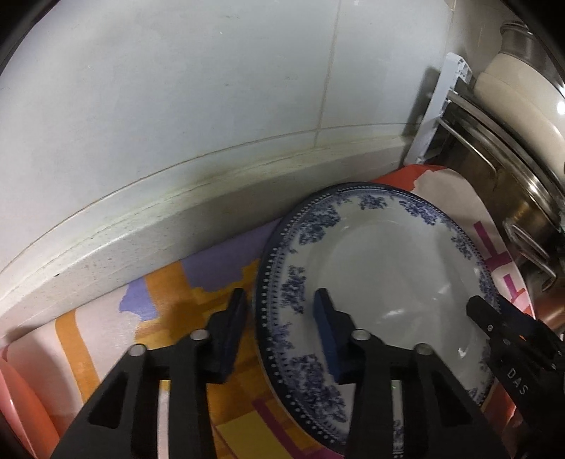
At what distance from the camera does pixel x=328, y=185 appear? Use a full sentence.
The distance from the camera to pixel x=328, y=185 is 6.7 inches.
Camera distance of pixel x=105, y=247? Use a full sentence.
The picture puts pixel x=105, y=247 at a depth of 3.5 inches.
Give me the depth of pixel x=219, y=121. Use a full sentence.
The distance between the lens and pixel x=219, y=121 is 3.9 inches.
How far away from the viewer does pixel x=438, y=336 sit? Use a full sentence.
Relative to the camera, pixel x=438, y=336 sits at a depth of 4.5 inches.
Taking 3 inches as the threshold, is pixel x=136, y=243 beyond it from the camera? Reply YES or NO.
YES
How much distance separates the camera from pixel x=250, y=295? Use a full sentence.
Pixel x=250, y=295 sits 4.6 inches from the camera.
